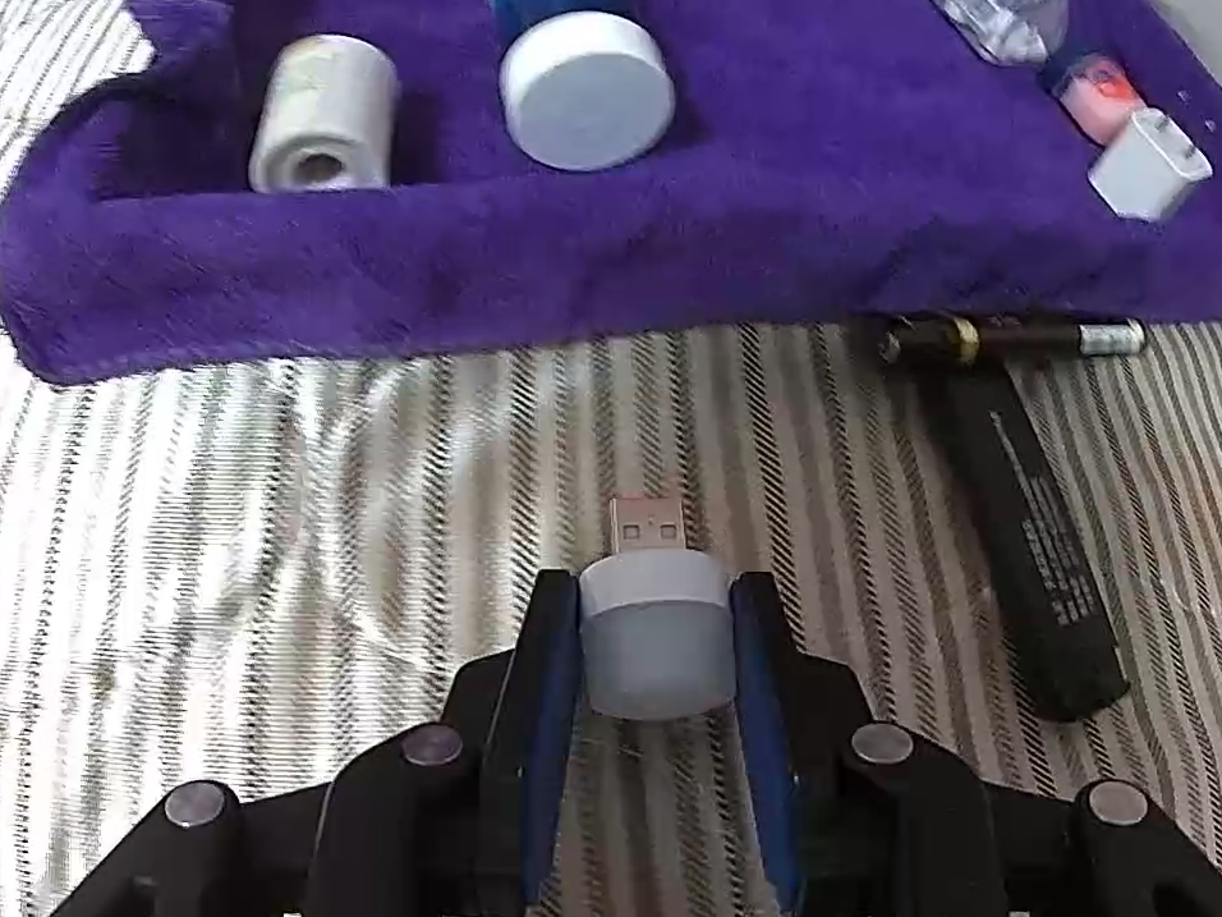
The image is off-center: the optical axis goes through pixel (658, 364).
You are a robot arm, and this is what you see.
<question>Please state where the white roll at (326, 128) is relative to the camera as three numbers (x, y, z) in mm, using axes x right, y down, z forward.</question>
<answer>[-64, -52, 138]</answer>
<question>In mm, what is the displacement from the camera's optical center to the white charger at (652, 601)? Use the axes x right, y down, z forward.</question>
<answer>[0, 29, 107]</answer>
